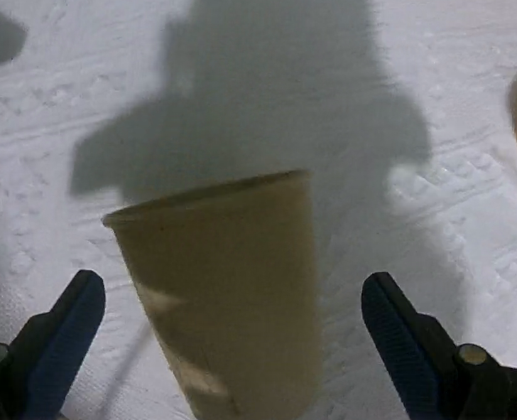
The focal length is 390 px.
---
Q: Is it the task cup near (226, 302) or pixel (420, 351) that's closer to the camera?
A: Pixel (420, 351).
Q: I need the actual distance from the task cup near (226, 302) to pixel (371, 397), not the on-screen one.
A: 12.5 cm.
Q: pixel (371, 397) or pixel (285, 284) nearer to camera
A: Pixel (285, 284).
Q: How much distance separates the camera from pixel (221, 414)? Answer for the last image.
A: 11.6 cm.
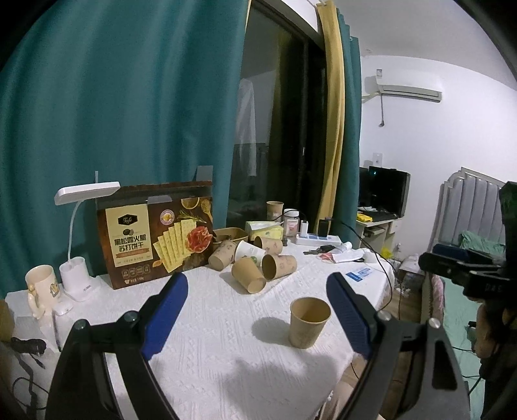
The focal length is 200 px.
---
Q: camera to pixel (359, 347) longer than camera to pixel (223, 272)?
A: No.
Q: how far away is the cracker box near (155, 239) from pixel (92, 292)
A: 23.6 cm.
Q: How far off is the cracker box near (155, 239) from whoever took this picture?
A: 46.5 cm.
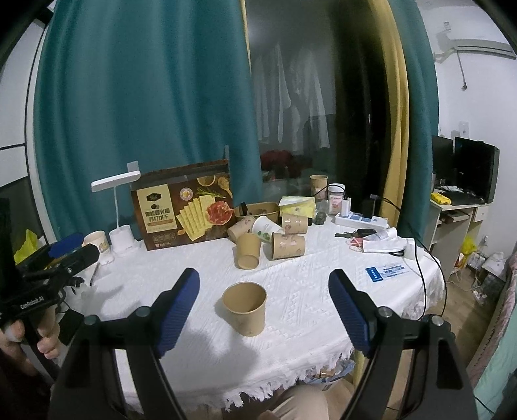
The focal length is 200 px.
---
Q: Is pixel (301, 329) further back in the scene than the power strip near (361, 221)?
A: No.
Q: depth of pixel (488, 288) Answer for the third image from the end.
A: 19.6 cm.
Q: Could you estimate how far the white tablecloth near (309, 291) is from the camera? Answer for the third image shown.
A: 39.9 cm.
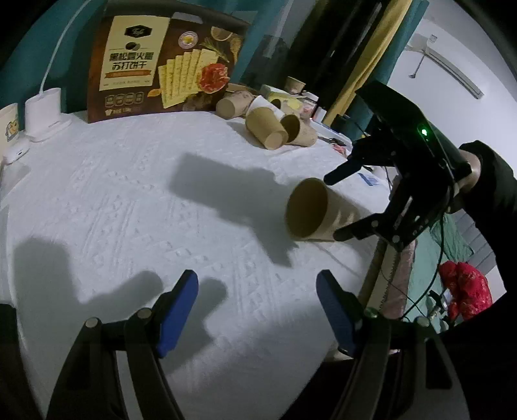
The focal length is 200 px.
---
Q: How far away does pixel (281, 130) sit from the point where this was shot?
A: 35.5 cm.
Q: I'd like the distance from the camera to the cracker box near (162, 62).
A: 25.4 cm.
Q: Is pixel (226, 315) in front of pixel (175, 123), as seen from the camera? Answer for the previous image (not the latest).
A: Yes.
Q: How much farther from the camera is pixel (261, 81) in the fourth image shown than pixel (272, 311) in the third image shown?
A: 78.0 cm.
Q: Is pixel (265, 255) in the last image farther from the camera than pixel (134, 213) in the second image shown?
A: No.
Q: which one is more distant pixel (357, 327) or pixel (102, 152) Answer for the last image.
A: Pixel (102, 152).
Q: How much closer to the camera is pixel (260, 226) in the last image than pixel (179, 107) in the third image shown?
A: 37.4 cm.
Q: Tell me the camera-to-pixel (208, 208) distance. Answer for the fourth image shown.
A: 21.9 cm.
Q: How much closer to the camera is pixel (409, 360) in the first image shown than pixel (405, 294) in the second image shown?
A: 141.0 cm.
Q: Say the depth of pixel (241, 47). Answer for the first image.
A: 17.6 cm.
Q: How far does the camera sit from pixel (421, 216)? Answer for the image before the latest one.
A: 82.1 cm.
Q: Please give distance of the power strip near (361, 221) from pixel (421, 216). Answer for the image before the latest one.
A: 56.1 cm.
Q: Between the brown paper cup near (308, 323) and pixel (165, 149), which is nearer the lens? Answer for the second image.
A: The brown paper cup near (308, 323).
